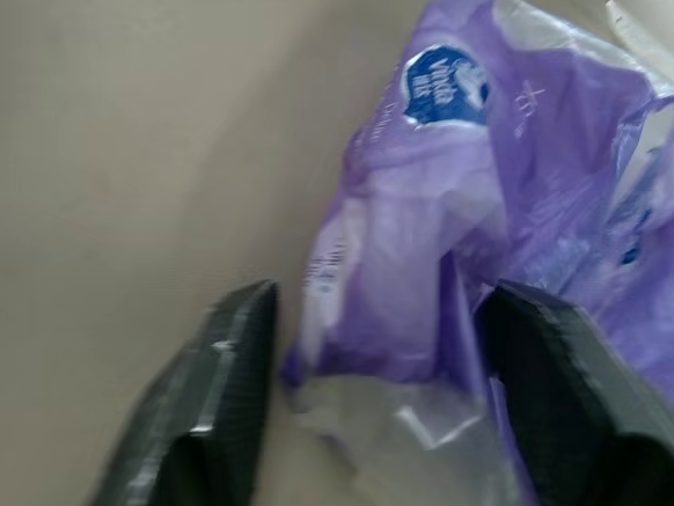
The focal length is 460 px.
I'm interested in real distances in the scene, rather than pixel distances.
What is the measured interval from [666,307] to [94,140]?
5.68 inches

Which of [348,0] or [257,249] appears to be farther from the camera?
[348,0]

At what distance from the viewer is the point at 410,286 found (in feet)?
0.276

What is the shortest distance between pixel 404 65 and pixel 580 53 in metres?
0.050

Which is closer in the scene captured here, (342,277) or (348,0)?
(342,277)

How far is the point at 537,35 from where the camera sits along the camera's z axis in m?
0.118

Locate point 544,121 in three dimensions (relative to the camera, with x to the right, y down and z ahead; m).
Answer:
(0.053, -0.034, 0.116)

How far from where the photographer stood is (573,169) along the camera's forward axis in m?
0.117

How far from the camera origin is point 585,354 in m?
0.069

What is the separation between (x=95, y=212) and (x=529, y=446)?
0.306 feet

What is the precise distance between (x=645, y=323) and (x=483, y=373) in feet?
0.205

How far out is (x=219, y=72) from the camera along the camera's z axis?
0.371ft

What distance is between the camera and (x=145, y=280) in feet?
0.303

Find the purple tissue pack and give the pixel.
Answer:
(522,212)

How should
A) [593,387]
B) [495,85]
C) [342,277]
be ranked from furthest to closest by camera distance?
[495,85], [342,277], [593,387]

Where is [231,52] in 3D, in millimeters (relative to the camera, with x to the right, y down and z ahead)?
(-27, -52, 116)

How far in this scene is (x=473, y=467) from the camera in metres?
0.084

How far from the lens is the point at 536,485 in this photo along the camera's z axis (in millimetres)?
78
